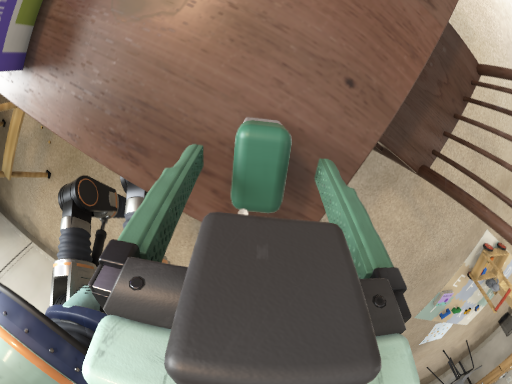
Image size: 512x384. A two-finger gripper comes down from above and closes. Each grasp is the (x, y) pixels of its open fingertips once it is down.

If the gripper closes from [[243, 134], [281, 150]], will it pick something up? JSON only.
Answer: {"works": false, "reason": "too_narrow"}

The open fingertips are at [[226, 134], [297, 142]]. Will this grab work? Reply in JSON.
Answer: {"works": true}

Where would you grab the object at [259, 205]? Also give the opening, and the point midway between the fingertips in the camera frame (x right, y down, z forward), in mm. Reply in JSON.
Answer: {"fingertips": [[220, 157], [298, 163]], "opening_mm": 58, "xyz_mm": [3, -24, 177]}

